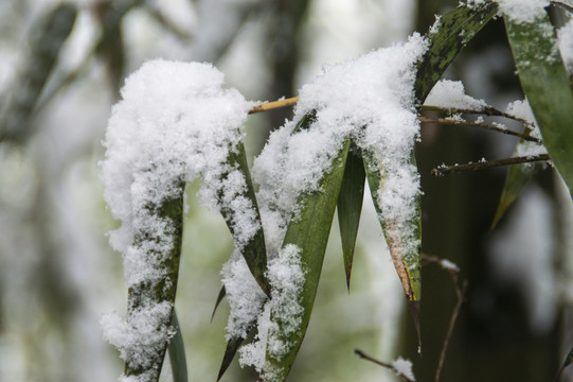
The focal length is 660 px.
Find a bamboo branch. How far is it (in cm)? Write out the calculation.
Position in the image: (479, 125)
Endpoints: (418, 117), (542, 142)
Apparent size = sqrt((542 - 418)**2 + (142 - 117)**2) = 126 px
Physical size ~ 5.5 cm
Distance = focal length * physical size / apparent size = 660 * 5.5 / 126 = 28.8 cm
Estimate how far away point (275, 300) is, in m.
0.27
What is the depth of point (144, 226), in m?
0.28
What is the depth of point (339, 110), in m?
0.29
